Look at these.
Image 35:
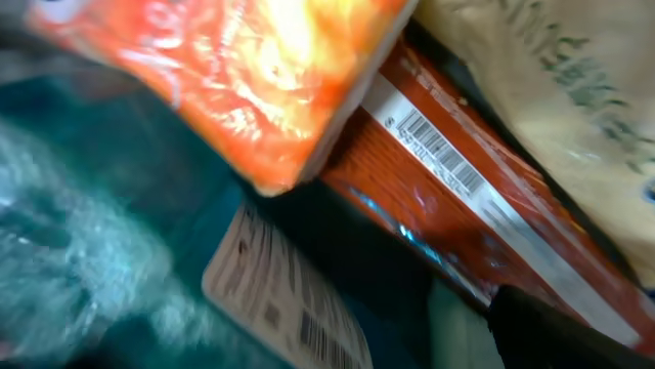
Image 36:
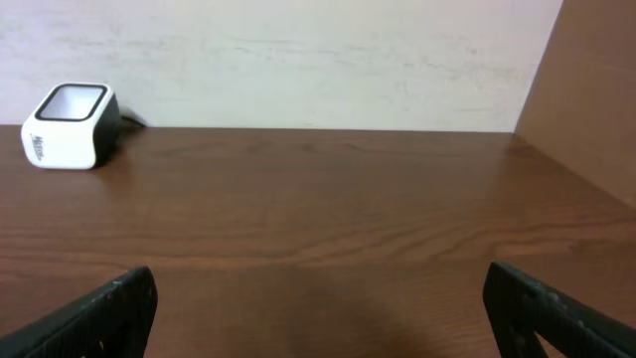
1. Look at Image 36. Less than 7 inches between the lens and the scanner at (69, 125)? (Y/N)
N
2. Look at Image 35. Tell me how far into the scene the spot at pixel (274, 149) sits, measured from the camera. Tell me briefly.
Around 3.2 inches.
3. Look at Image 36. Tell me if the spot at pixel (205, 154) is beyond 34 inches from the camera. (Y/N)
N
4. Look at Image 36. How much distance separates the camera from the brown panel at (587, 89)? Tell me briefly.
That's 19.3 inches.
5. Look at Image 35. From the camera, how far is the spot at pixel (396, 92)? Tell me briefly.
Estimated at 4.0 inches.
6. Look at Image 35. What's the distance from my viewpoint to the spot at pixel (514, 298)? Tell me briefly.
Close to 3.3 inches.
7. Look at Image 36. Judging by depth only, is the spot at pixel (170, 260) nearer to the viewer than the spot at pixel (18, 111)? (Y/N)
Y
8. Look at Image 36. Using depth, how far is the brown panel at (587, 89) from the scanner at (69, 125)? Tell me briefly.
Close to 29.1 inches.
